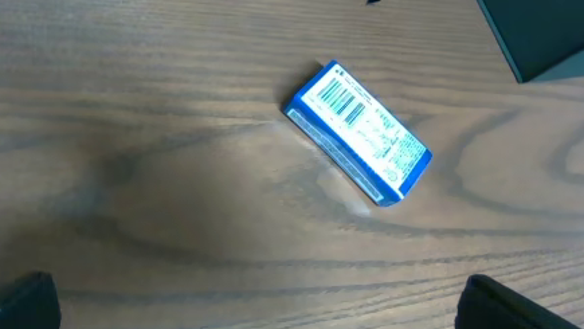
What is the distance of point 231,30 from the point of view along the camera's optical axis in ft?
0.808

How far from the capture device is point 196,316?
0.190 metres

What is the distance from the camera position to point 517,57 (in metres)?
0.328

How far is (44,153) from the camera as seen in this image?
0.186m

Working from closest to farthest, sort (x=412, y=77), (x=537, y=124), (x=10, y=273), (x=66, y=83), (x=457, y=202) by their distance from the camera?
(x=10, y=273), (x=66, y=83), (x=457, y=202), (x=412, y=77), (x=537, y=124)

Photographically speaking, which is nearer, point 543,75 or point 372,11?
point 372,11

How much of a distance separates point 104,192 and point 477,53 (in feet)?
0.891

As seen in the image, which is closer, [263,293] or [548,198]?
[263,293]

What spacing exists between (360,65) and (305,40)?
3.8cm

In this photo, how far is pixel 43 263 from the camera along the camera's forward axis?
0.565 feet

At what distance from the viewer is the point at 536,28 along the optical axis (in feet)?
1.021

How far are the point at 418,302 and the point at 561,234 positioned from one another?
0.405 feet

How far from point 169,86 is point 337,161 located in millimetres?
97

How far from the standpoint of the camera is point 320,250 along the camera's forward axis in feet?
0.733

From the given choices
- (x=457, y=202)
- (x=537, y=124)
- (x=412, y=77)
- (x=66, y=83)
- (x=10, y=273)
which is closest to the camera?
(x=10, y=273)

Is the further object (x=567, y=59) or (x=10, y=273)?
(x=567, y=59)

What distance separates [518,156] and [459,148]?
4.9 centimetres

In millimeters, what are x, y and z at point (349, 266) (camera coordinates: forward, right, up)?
(227, 29, -51)

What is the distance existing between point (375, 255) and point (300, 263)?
4.3cm

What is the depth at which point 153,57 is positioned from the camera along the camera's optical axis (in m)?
0.222

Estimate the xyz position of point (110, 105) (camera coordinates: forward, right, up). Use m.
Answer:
(0.204, -0.088, 0.029)

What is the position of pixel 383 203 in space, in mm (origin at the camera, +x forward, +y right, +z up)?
(238, 48, -20)

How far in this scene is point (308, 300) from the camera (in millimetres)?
212
